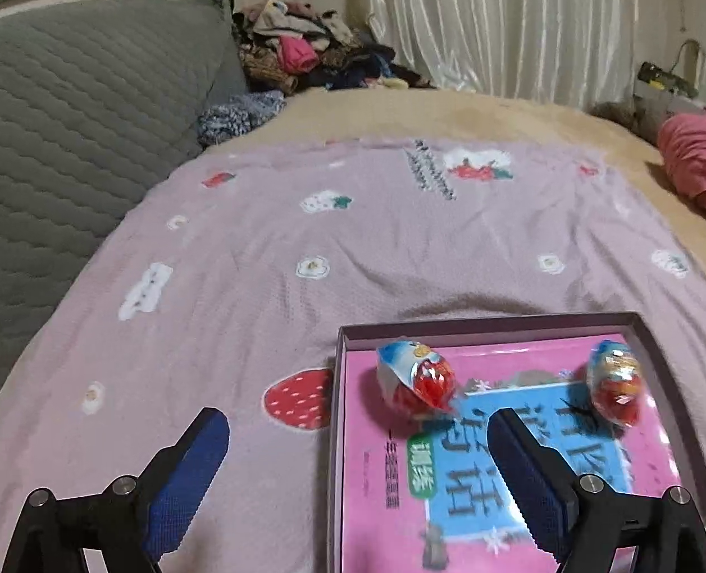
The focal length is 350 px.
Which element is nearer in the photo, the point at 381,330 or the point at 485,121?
the point at 381,330

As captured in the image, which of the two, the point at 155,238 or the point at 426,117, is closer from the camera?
the point at 155,238

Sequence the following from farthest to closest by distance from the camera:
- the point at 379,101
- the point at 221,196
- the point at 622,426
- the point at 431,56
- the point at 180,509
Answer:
the point at 431,56 > the point at 379,101 > the point at 221,196 > the point at 622,426 > the point at 180,509

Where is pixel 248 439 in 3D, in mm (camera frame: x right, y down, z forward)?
(-82, 117, 241)

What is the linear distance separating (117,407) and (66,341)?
148 mm

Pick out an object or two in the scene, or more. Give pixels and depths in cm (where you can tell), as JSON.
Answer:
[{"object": "pink workbook", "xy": [395, 537], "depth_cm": 18.2}, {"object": "shallow box", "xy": [665, 380]}]

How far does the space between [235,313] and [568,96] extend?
2.82 meters

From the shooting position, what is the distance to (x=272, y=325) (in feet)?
1.06

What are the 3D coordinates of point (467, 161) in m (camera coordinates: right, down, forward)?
(0.207, -0.231, 0.583)

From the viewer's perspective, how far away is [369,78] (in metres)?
1.45

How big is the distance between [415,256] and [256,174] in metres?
0.36

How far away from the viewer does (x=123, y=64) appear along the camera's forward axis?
0.57 metres

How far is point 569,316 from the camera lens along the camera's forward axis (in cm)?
27.4

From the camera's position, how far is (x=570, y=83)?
6.230ft

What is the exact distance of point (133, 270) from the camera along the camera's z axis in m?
0.40

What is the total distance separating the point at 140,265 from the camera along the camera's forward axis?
41.0 centimetres

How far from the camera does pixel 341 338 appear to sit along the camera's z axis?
280mm

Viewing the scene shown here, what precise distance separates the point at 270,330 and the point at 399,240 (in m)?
0.18
